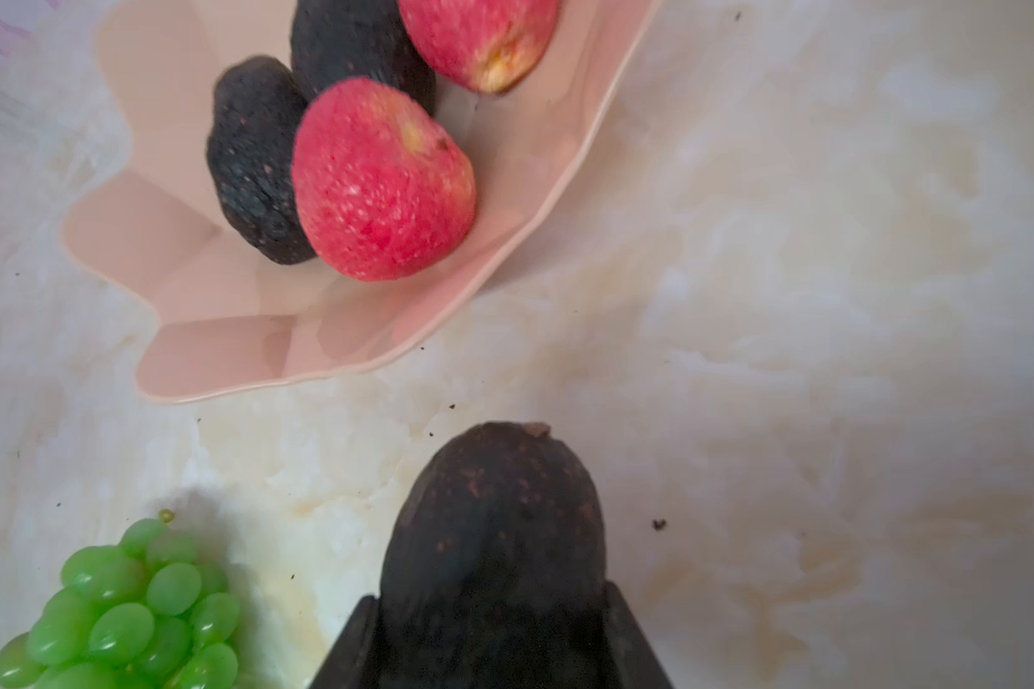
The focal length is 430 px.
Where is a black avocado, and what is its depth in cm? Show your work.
Position in the image: (494, 563)
Opposite edges: (381, 585), (603, 590)
Size in pixels = √((603 - 381)² + (590 - 585)²) = 222 px
Physical size ≈ 4.1 cm
Depth = focal length · physical size / size in pixels = 430 · 4.1 / 222 = 7.9 cm
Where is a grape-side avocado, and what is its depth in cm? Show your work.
Position in the image: (258, 97)
Opposite edges: (252, 57), (263, 254)
Size in pixels = √((263 - 252)² + (254 - 57)²) = 197 px
Physical size ≈ 7.6 cm
Depth = focal length · physical size / size in pixels = 430 · 7.6 / 197 = 16.6 cm
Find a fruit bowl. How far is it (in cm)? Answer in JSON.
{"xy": [258, 321], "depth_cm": 16.5}
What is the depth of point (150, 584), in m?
0.17
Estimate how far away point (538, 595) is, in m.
0.07
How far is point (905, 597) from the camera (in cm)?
10.5
